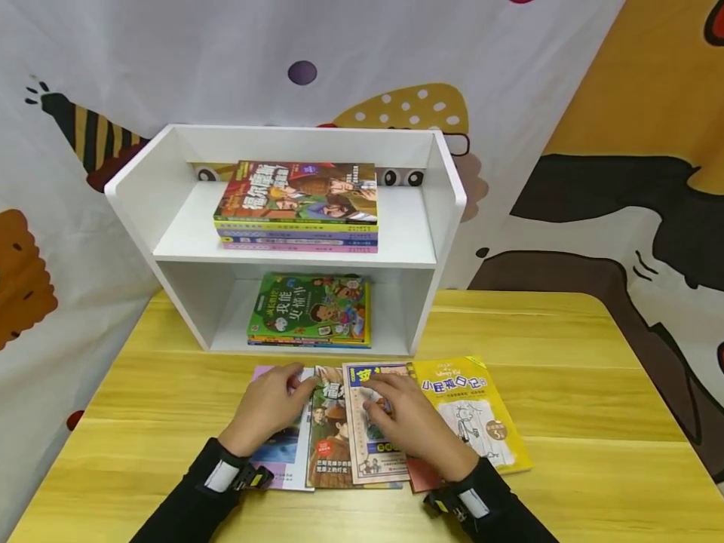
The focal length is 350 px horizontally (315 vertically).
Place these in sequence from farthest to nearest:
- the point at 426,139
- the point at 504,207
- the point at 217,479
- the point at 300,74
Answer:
the point at 504,207
the point at 426,139
the point at 300,74
the point at 217,479

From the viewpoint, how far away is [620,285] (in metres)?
0.744

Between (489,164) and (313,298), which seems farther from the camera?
(313,298)

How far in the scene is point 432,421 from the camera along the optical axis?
0.484m

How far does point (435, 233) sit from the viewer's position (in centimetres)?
49.4

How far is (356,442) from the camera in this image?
551 mm

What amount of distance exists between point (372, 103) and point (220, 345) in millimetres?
535

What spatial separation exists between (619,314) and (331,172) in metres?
0.690

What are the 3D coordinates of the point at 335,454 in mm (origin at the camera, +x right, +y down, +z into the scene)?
(-41, 308, 536)

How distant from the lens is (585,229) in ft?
2.278

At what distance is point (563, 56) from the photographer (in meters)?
0.433

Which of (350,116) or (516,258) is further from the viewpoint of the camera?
(516,258)

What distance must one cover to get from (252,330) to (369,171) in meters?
0.380

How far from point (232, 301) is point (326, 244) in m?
0.381

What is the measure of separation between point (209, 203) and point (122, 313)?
0.350 m

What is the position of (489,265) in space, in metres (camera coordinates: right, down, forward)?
(0.266, -0.013, 0.748)

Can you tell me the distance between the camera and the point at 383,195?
23.55 inches

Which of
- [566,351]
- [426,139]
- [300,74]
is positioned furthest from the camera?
[566,351]

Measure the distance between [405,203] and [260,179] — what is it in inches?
9.05

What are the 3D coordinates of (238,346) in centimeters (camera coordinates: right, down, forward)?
(-23.9, 16.2, 67.5)

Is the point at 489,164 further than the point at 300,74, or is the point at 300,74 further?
the point at 489,164

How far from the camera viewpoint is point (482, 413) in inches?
23.42

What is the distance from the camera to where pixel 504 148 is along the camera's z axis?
53.0 centimetres
